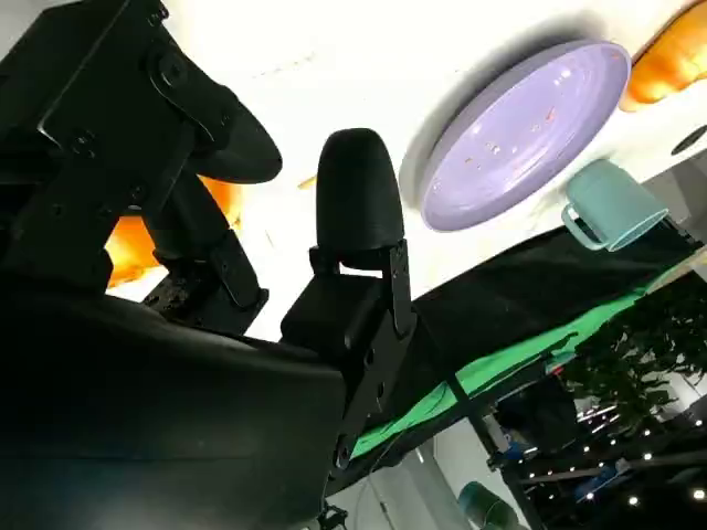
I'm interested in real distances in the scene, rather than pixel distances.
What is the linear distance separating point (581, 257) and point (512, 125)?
77.9cm

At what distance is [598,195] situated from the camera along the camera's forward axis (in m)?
0.515

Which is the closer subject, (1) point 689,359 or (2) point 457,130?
(2) point 457,130

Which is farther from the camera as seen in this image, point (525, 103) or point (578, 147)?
point (578, 147)

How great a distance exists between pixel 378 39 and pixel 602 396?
13.855ft

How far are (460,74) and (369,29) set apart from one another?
0.279ft

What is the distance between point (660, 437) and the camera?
438.7 centimetres

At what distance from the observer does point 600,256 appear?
1018 millimetres

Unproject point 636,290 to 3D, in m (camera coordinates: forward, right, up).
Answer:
(1.032, 0.680, -0.053)

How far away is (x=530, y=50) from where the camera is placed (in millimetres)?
293

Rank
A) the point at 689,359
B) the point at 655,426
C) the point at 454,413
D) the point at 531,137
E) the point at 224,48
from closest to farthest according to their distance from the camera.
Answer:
1. the point at 224,48
2. the point at 531,137
3. the point at 454,413
4. the point at 689,359
5. the point at 655,426

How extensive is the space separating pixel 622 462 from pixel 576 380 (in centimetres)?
163.5

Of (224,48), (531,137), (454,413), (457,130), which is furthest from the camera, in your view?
(454,413)

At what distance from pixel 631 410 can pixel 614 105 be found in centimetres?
411.5

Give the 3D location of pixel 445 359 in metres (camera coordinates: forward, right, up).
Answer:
(0.914, 0.193, -0.191)

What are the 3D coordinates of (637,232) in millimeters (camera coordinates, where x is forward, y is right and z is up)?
(528, 349, 45)

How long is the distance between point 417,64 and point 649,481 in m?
5.639

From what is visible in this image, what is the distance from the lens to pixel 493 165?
39.5 centimetres

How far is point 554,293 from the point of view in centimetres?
98.7

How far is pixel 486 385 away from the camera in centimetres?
119.0

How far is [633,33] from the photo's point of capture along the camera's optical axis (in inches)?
13.36

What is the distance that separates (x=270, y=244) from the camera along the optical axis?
1.110 ft

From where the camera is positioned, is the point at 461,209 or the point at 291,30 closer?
the point at 291,30
